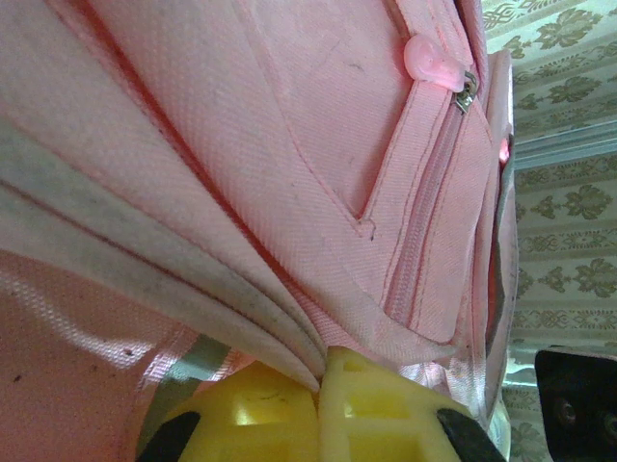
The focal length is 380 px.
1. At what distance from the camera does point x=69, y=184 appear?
2.5in
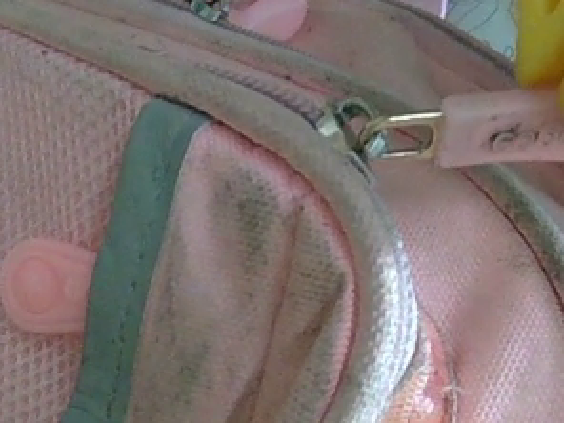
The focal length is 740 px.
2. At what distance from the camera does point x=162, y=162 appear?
4.1in
